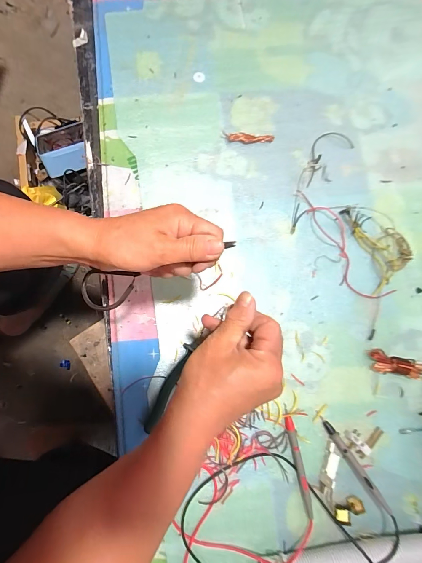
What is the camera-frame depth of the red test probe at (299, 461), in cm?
40.9
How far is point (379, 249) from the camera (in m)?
0.462
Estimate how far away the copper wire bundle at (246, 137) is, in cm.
50.2
